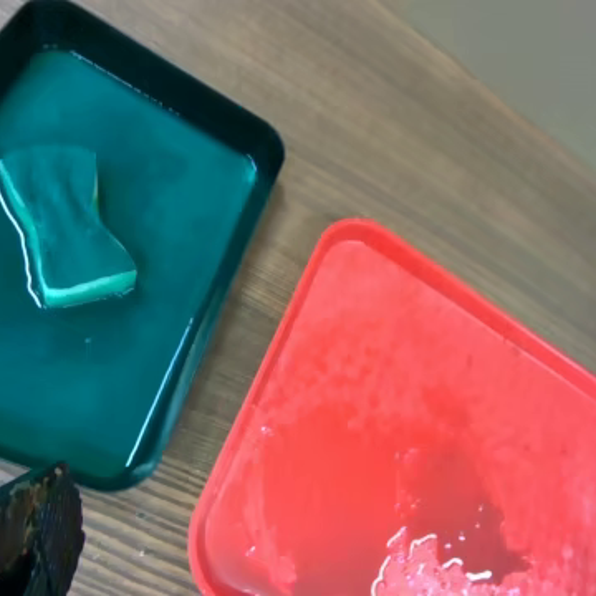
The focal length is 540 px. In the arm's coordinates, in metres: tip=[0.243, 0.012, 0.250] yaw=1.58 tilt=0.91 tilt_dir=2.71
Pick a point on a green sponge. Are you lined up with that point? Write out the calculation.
Green sponge: at (76, 259)
Going straight down, the gripper lands at: (127, 489)
Gap right in the picture ≈ -0.049 m
Gap up in the picture ≈ 0.124 m
Picture right, in the arm's axes = (cos(yaw), sin(yaw)) = (cos(1.58), sin(1.58)) = (-0.009, 1.000)
Picture up, in the arm's axes = (-sin(yaw), cos(yaw)) = (-1.000, -0.009)
Move = gap right × picture right + gap up × picture up = -0.049 × (-0.009, 1.000) + 0.124 × (-1.000, -0.009) = (-0.124, -0.050) m
Goal = tip + move = (0.243, 0.012) + (-0.124, -0.050) = (0.119, -0.038) m
Length of the move = √((-0.124)² + (-0.050)²) = 0.134 m
Lined up (within 0.02 m)? 0.134 ≥ 0.02, so no
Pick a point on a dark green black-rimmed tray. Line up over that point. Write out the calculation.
Dark green black-rimmed tray: at (47, 386)
Going straight down, the gripper lands at: (127, 489)
Gap right in the picture ≈ -0.051 m
Gap up in the picture ≈ 0.055 m
Picture right, in the arm's axes = (cos(yaw), sin(yaw)) = (cos(1.58), sin(1.58)) = (-0.009, 1.000)
Picture up, in the arm's axes = (-sin(yaw), cos(yaw)) = (-1.000, -0.009)
Move = gap right × picture right + gap up × picture up = -0.051 × (-0.009, 1.000) + 0.055 × (-1.000, -0.009) = (-0.055, -0.051) m
Goal = tip + move = (0.243, 0.012) + (-0.055, -0.051) = (0.188, -0.039) m
Length of the move = √((-0.055)² + (-0.051)²) = 0.075 m
Lined up before the move (within 0.02 m)? 0.075 ≥ 0.02, so no
